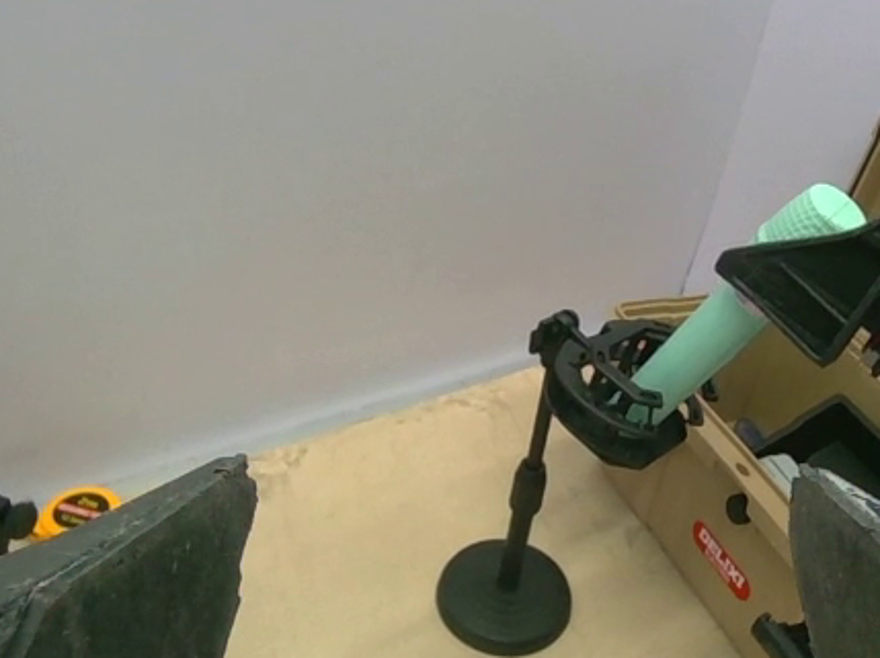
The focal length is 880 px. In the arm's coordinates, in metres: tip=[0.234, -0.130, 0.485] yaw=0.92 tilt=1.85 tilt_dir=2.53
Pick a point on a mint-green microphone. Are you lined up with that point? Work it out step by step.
Mint-green microphone: at (819, 214)
Where the gripper would land, going straight down: below the picture
Gap right in the picture ≈ 0.141 m
Gap up in the picture ≈ 0.275 m
Picture right, in the arm's axes = (cos(yaw), sin(yaw)) = (cos(0.92), sin(0.92)) = (0.606, 0.796)
Picture up, in the arm's axes = (-sin(yaw), cos(yaw)) = (-0.796, 0.606)
Move = gap right × picture right + gap up × picture up = 0.141 × (0.606, 0.796) + 0.275 × (-0.796, 0.606) = (-0.133, 0.279) m
Goal = tip + move = (0.234, -0.130) + (-0.133, 0.279) = (0.101, 0.149) m
Length of the move = √((-0.133)² + 0.279²) = 0.309 m
Lined up (within 0.02 m)? 0.309 ≥ 0.02, so no
